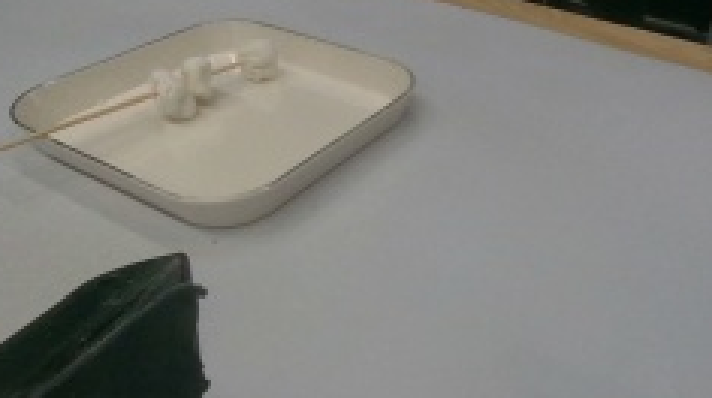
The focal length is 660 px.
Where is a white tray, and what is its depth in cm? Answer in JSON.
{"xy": [215, 167], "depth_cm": 29.6}
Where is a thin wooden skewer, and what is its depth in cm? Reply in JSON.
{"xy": [92, 116], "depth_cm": 32.1}
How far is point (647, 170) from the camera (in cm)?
31.0
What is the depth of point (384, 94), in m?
0.351
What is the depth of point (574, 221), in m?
0.277
